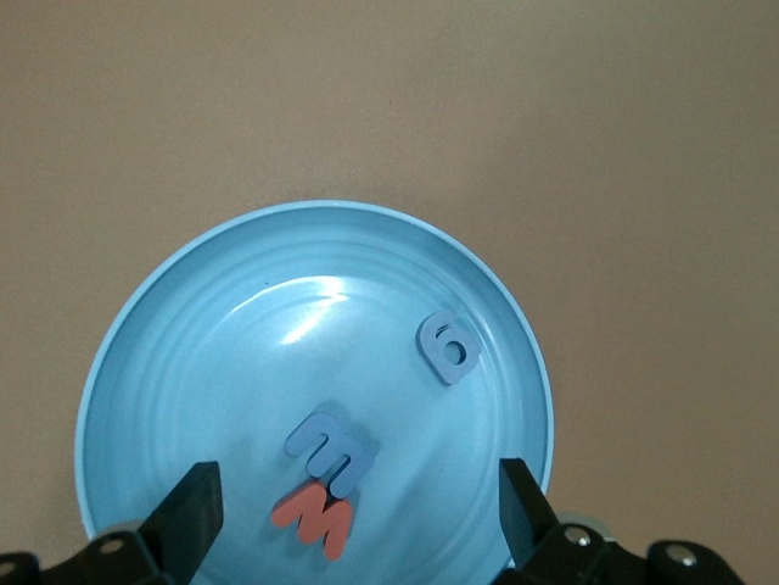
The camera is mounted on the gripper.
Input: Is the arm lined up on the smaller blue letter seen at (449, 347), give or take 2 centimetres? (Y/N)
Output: N
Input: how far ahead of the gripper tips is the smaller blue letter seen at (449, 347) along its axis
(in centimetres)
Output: 7.1 centimetres
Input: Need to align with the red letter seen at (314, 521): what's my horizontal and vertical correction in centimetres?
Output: 2.3 centimetres left, 4.4 centimetres down
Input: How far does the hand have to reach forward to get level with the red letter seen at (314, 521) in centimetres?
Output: 3.7 centimetres
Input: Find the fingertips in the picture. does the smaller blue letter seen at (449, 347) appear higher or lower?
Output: higher
